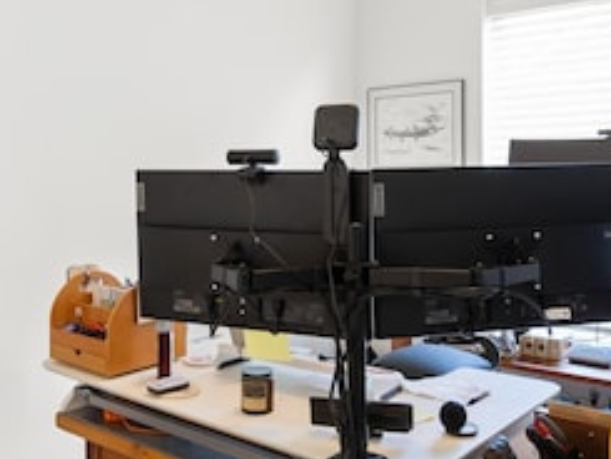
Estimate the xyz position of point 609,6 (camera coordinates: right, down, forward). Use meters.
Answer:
(1.40, -1.03, 3.13)

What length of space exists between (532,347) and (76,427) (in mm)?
1600

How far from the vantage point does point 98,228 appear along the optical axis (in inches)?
105

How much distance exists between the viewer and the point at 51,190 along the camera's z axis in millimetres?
2499

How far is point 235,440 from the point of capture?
4.55 ft

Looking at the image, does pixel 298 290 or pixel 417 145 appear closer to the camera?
pixel 298 290

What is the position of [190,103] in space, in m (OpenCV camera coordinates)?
(-0.50, -0.55, 2.99)

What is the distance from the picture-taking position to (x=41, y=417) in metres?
2.54

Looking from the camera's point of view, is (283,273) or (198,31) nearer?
(283,273)

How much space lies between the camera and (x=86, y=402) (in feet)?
5.78

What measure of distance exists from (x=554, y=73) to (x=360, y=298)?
8.46 ft

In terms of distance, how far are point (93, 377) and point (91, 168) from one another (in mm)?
1145

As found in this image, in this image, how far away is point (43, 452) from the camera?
8.38 ft

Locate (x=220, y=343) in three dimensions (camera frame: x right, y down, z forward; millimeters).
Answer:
(-234, 309, 1934)

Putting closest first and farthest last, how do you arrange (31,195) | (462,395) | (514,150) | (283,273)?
(283,273), (462,395), (31,195), (514,150)

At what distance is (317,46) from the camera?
371 cm

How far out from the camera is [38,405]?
8.28ft

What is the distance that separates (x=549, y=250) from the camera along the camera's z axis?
1310mm

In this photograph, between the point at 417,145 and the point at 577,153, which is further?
the point at 417,145

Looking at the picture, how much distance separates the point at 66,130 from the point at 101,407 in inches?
47.7

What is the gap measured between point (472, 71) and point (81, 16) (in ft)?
6.42

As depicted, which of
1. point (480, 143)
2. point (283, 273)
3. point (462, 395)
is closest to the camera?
point (283, 273)

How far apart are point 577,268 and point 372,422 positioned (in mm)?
487
